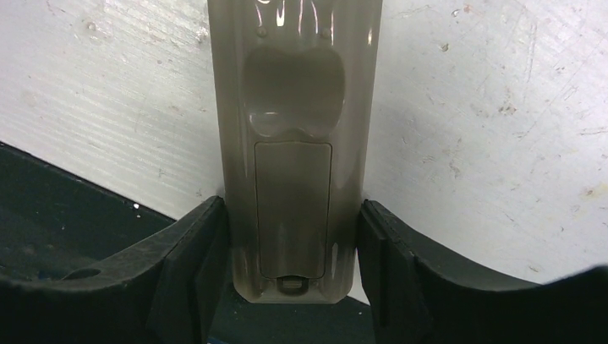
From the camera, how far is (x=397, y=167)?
0.14 m

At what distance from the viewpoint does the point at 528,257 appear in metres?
0.16

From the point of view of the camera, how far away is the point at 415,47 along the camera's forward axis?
0.12m

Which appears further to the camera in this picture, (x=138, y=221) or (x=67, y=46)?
(x=138, y=221)

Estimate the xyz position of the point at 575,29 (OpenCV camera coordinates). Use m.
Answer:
(0.089, -0.047, 0.118)

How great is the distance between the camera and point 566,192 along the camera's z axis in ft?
0.48

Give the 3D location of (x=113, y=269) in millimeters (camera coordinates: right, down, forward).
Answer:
(-39, 20, 75)

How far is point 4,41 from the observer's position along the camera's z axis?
12.0 cm

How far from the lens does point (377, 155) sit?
0.14m

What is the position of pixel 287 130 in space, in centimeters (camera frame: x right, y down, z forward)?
(-0.5, -1.3, 11.2)

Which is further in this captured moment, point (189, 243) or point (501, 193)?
point (501, 193)

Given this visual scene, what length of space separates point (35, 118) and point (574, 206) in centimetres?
21.4

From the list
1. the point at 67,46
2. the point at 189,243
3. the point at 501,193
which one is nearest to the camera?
the point at 189,243

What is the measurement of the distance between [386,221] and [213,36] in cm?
7.6

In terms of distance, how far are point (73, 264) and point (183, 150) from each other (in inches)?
3.21

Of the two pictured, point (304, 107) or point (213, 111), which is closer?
point (304, 107)

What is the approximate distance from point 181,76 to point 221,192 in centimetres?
4.8

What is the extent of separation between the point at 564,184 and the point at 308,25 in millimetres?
122

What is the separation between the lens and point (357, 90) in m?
0.11

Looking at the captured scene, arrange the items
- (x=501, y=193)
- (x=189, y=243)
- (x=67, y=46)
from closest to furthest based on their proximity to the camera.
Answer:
(x=189, y=243), (x=67, y=46), (x=501, y=193)

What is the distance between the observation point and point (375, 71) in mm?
116

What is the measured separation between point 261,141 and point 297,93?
0.061 ft

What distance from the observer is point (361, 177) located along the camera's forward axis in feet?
0.42
